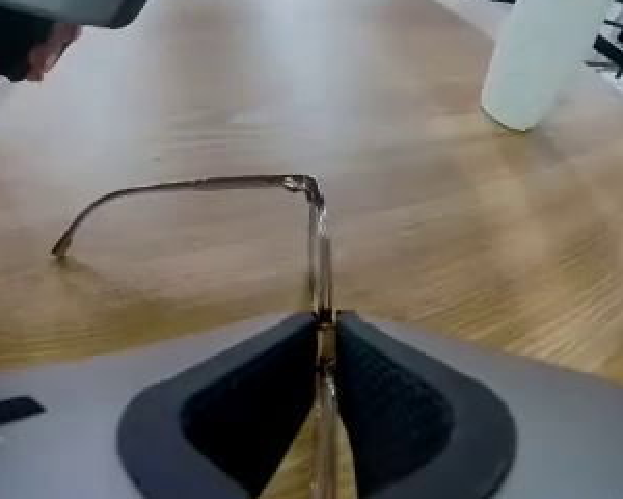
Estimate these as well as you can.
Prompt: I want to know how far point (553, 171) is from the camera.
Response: 21.5 centimetres

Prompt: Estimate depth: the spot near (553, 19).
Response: 15.0 centimetres

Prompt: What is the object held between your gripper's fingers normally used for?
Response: It is a pair of glasses, normally worn on the face to help someone see more clearly.

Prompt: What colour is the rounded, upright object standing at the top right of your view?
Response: It is white, with a slightly greenish tint.

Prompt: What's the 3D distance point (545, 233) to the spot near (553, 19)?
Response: 15.9 centimetres

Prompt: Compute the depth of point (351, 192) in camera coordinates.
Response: 19.5 centimetres

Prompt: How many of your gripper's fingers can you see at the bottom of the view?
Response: Two fingers.

